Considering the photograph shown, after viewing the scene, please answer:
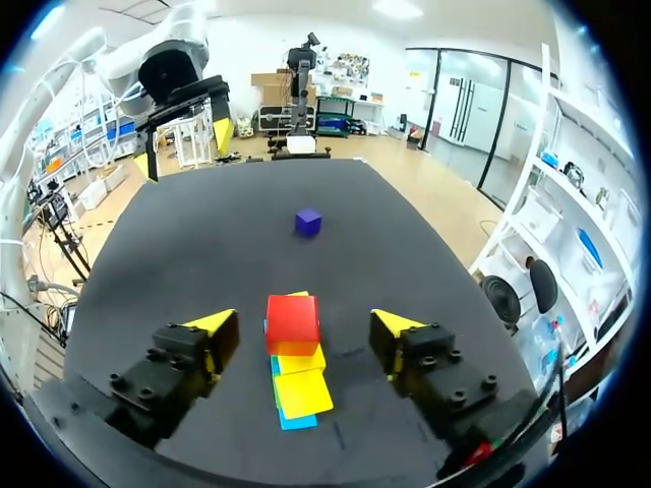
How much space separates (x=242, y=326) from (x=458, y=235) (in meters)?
2.078

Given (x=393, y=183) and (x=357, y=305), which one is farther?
(x=393, y=183)

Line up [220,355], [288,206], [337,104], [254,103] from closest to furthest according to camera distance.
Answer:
1. [220,355]
2. [288,206]
3. [254,103]
4. [337,104]

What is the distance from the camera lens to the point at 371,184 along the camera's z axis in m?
0.512

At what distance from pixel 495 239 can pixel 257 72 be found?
404.0cm

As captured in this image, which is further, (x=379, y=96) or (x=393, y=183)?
(x=379, y=96)

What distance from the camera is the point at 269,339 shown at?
105 mm

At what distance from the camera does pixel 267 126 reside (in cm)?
316.3

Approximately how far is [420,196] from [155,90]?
96.81 inches

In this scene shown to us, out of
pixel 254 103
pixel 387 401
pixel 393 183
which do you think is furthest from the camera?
pixel 254 103

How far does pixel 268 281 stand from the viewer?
0.277m

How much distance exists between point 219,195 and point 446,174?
3.541 metres

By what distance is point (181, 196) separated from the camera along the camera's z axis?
421 millimetres

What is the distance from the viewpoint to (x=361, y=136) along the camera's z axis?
3.861 m

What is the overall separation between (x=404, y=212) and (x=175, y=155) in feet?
11.336

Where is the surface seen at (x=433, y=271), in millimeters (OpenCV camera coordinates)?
(198, 57, 306)

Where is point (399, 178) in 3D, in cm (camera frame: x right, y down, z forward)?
(109.3, -73.1, 246.8)

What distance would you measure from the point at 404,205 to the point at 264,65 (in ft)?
13.080

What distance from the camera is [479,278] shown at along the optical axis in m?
1.212

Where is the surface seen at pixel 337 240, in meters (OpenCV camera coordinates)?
(0.041, 0.006, 0.348)

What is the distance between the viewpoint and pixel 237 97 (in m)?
3.124

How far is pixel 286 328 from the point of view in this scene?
0.359 ft

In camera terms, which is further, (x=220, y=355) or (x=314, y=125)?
(x=314, y=125)
